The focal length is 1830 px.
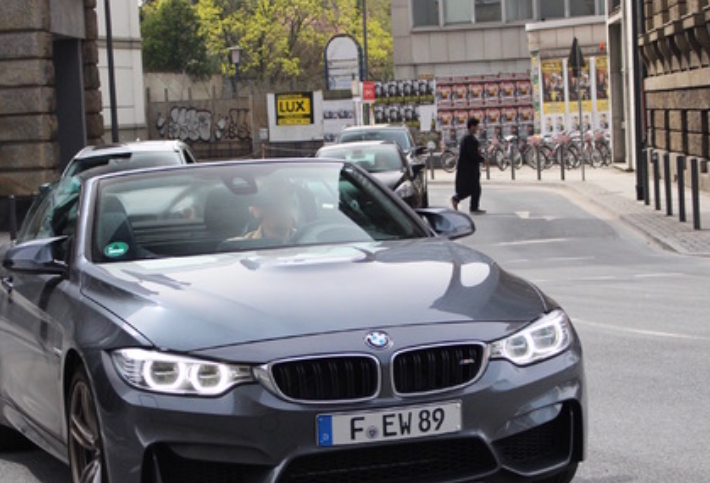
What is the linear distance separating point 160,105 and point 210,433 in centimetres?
7090

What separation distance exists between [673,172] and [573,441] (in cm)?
3576

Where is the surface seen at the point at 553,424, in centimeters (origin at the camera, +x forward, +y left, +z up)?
(660, -72, -66)

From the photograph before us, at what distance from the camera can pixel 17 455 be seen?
8.97 meters

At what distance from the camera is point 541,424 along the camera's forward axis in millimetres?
6484

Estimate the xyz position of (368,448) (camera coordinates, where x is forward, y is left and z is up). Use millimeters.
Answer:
(6121, -45, -692)

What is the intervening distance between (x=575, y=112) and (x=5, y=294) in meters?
54.2

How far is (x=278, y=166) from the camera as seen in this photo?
26.4 feet

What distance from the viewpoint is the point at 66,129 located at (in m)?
36.7

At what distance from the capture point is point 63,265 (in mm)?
7476

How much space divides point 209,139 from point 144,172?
67.8 meters

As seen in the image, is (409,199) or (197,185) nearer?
(197,185)

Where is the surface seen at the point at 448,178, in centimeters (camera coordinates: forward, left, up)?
(5735, -292, 196)

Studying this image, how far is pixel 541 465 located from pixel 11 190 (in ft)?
90.1

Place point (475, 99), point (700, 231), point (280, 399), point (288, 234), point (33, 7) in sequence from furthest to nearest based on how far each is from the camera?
point (475, 99)
point (33, 7)
point (700, 231)
point (288, 234)
point (280, 399)

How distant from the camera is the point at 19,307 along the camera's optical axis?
8.01m

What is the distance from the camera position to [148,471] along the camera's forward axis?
6.19 meters

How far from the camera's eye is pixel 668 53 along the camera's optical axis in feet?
141

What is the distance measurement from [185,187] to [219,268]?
904mm

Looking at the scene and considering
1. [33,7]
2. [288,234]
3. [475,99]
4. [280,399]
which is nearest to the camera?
[280,399]

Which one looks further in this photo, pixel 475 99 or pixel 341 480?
pixel 475 99

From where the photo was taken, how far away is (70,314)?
6.98 metres

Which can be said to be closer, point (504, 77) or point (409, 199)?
point (409, 199)
